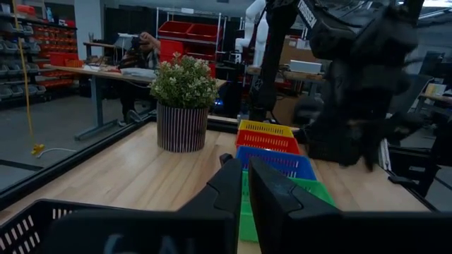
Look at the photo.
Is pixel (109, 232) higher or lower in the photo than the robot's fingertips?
Pixel (109, 232) is lower in the photo.
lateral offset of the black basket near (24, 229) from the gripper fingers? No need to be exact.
About 25cm left, I think.
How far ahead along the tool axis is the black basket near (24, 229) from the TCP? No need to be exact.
I'd say 12cm.
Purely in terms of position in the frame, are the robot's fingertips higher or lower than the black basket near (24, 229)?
The robot's fingertips are higher in the frame.
